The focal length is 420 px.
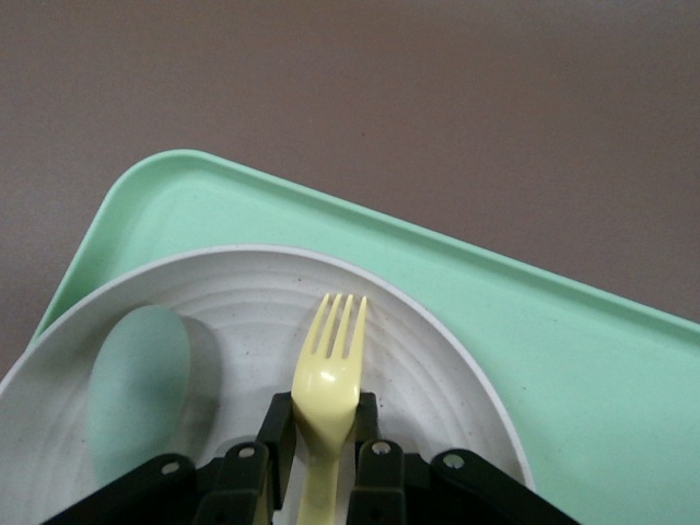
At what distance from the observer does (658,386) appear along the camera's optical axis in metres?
0.162

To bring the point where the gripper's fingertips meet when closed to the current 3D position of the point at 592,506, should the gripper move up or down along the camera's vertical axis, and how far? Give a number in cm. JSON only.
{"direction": "down", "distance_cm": 2.9}

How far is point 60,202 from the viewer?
0.642 feet

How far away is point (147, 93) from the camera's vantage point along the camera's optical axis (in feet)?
0.679

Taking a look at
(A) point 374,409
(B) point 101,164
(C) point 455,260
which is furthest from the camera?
(B) point 101,164

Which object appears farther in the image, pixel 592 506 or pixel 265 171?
pixel 265 171

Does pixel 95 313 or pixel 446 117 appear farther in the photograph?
pixel 446 117

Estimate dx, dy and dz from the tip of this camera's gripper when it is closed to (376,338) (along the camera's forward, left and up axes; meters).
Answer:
(0.001, -0.020, 0.031)

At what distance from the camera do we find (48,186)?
0.650 ft

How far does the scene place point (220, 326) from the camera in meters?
0.168

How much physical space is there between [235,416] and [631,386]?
0.154 m

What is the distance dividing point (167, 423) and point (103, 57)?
0.611 ft

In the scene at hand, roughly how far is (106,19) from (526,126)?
219 millimetres

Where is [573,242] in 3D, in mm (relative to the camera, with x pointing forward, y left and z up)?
(178, -93, 9)

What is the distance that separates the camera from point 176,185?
0.190 metres

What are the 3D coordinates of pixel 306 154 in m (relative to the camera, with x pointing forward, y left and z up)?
(0.194, 0.021, 0.050)

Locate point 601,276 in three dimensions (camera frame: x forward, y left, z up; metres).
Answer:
(0.174, -0.103, -0.005)

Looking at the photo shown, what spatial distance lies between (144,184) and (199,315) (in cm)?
6.6

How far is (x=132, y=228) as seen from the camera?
185 millimetres

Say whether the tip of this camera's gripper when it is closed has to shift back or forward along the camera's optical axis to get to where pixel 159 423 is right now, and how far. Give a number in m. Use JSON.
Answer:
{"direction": "back", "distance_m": 0.023}

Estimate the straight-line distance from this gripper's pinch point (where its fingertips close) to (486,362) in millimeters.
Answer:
67

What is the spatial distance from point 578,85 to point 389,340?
0.480 feet

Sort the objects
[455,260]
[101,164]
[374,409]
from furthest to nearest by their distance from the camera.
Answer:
[101,164] → [455,260] → [374,409]

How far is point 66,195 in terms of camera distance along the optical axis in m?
0.197

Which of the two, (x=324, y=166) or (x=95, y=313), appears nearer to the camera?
(x=95, y=313)

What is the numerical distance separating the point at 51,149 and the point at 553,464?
10.27 inches

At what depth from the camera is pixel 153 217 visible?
0.188m
